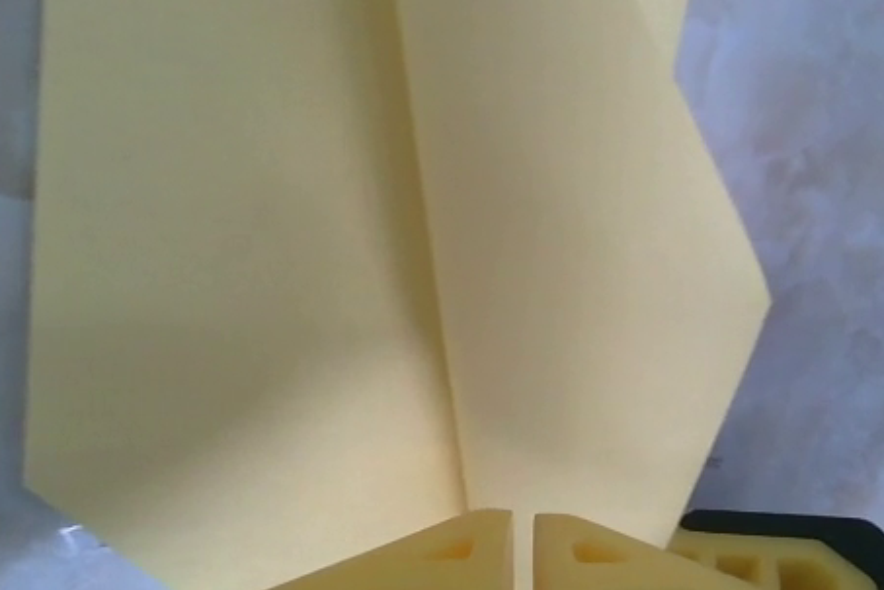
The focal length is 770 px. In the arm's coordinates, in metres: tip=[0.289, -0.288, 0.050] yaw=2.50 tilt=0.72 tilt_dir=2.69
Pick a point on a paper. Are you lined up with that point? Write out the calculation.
Paper: at (387, 266)
Where the gripper would land if it went straight down: (383, 438)
Offset right in the picture ≈ 0.003 m
Offset up in the picture ≈ 0.026 m
Picture right, in the arm's axes = (cos(yaw), sin(yaw)) = (cos(2.50), sin(2.50)) = (-0.801, 0.598)
Picture up, in the arm's axes = (-sin(yaw), cos(yaw)) = (-0.598, -0.801)
Move = offset right × picture right + offset up × picture up = 0.003 × (-0.801, 0.598) + 0.026 × (-0.598, -0.801) = (-0.018, -0.019) m
Goal = tip + move = (0.289, -0.288) + (-0.018, -0.019) = (0.271, -0.307) m
Distance to move = √((-0.018)² + (-0.019)²) = 0.026 m
Lined up (within 0.02 m)? 0.026 ≥ 0.02, so no
